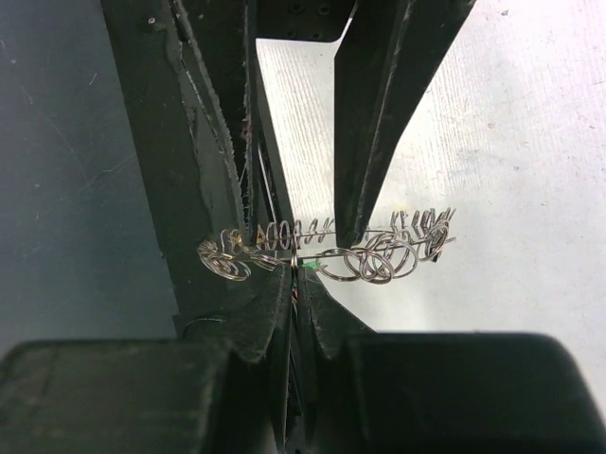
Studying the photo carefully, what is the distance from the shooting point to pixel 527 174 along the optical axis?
1.047 feet

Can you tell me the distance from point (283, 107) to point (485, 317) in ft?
0.898

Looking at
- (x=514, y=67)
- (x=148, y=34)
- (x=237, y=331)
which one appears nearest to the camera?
(x=237, y=331)

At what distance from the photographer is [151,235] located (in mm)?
413

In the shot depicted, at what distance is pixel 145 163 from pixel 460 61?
329 millimetres

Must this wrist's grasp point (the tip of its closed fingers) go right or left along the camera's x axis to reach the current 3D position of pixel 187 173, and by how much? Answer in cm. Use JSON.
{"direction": "left", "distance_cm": 11.7}

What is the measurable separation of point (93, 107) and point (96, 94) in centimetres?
1.5

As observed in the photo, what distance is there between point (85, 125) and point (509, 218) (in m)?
0.452

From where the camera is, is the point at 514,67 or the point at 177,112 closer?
the point at 514,67

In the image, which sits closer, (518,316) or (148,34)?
(518,316)

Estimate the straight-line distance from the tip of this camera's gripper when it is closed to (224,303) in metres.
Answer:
0.268

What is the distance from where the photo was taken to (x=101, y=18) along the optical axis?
0.403 metres

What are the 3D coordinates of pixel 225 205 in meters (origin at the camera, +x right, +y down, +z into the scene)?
(-0.078, -0.021, 0.388)

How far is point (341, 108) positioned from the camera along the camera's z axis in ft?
0.439

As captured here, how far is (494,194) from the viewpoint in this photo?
1.073 feet

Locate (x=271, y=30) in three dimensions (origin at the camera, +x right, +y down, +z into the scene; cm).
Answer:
(-1.1, -7.2, 13.7)

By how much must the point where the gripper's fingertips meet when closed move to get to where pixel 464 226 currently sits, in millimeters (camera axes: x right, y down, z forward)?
(150, -18, 186)

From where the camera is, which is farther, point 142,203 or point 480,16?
point 142,203

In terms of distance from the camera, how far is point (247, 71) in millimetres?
90

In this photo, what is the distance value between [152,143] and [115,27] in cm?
13.2

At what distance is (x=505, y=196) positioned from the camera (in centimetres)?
32.5

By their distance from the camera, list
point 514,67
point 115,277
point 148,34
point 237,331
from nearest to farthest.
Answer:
point 237,331
point 514,67
point 148,34
point 115,277

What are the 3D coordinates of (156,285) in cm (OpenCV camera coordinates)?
(-16.2, 6.7, 41.7)

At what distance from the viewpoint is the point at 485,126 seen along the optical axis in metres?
0.324

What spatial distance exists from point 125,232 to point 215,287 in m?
0.124

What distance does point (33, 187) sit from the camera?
0.446m

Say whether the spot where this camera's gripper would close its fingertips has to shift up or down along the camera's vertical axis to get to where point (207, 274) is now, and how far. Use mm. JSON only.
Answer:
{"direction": "down", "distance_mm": 34}
